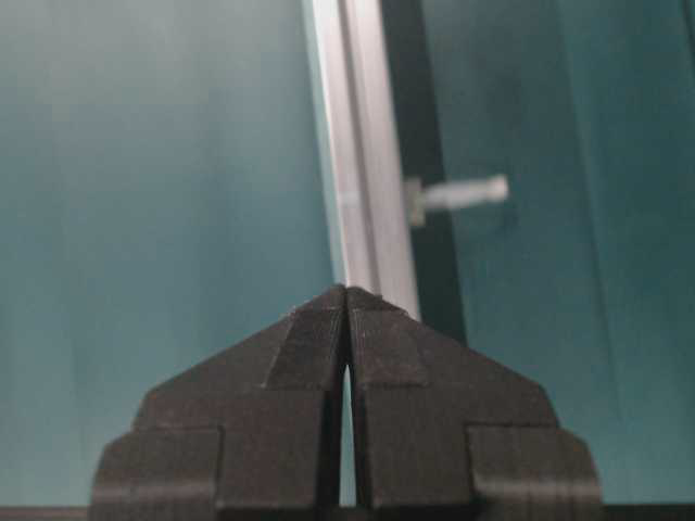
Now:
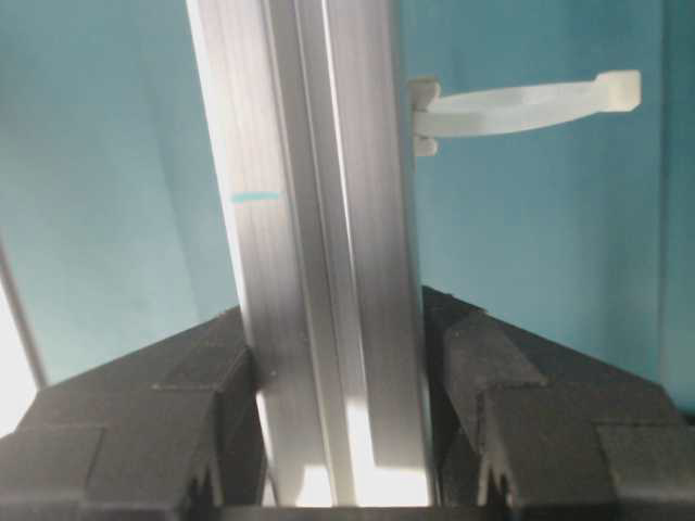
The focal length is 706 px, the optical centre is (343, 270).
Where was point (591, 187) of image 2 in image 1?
[656, 382]
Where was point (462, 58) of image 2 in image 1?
[463, 205]
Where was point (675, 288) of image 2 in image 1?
out of view
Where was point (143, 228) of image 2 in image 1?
[26, 429]
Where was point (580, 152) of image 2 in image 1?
[635, 332]
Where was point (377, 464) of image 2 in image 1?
out of view
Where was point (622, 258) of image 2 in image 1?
out of view
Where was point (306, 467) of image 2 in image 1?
out of view
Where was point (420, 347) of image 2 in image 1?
moved
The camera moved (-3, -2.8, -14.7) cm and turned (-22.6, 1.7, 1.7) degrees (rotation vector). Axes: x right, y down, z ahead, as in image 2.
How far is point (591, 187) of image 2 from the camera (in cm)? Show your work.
Match in image 1: (656, 382)
Lens distortion: small
Corrected for the turn = (656, 382) rotated by (22.6, -1.7, -1.7) degrees = (636, 91)
Disparity in y = 91 − 187 = -96 px
Pixels from centre = 91 − 270 = -179 px
Depth = (focal length × move down − pixels from centre × move ahead) / disparity = (706 × (-2.8) − (-179) × (-14.7)) / (-96) = (-1976.8 − 2631.3) / (-96) = -4608.1 / (-96) = 48.0 cm
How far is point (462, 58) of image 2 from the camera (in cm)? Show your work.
Match in image 1: (463, 205)
Lens distortion: small
Corrected for the turn = (463, 205) rotated by (22.6, -1.7, -1.7) degrees = (448, -106)
Disparity in y = -106 − 58 = -164 px
Pixels from centre = -106 − 270 = -376 px
Depth = (focal length × move down − pixels from centre × move ahead) / disparity = (706 × (-2.8) − (-376) × (-14.7)) / (-164) = (-1976.8 − 5527.2) / (-164) = -7504 / (-164) = 45.8 cm
